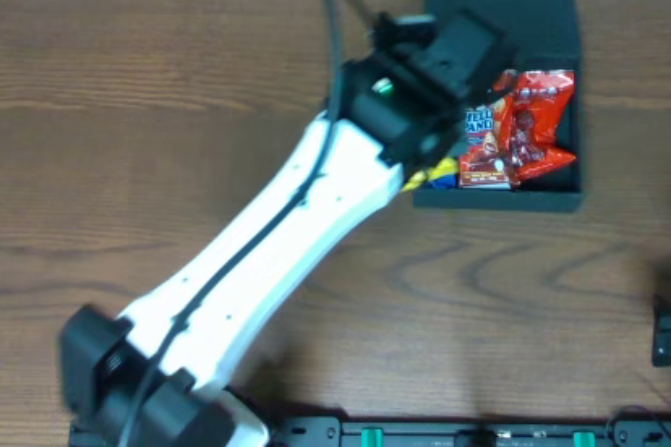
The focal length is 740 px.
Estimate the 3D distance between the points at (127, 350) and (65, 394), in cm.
4.1
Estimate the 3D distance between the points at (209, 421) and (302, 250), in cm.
10.9
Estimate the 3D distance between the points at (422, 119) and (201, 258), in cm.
15.7
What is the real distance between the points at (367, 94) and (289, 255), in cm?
11.4
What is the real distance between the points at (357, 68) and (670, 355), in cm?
46.2
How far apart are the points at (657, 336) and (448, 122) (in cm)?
37.0
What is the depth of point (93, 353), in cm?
40.0
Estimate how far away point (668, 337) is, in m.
0.726
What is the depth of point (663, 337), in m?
0.725
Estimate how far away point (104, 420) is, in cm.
44.6
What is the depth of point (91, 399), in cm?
42.6
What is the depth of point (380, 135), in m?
0.465
